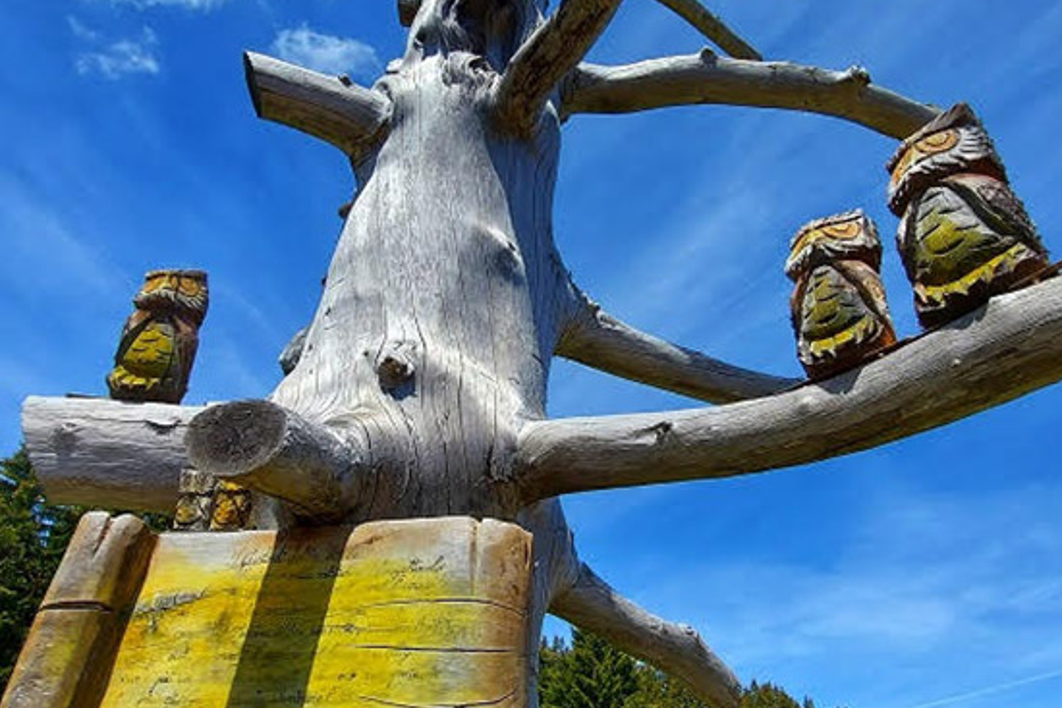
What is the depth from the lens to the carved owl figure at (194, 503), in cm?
197.2
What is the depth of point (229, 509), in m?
2.00
